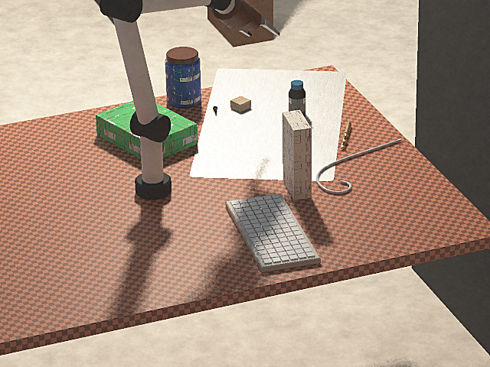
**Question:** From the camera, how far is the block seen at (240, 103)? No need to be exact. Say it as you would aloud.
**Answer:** Fifteen feet.

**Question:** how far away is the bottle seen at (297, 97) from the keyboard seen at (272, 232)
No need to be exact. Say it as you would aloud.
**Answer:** Two feet.

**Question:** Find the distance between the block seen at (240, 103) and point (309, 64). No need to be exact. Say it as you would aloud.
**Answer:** Six feet.

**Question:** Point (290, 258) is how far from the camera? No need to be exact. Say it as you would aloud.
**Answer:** Thirteen feet.

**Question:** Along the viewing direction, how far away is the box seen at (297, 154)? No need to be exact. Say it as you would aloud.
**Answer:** Fourteen feet.

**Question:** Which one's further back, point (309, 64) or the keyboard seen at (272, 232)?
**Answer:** Point (309, 64).

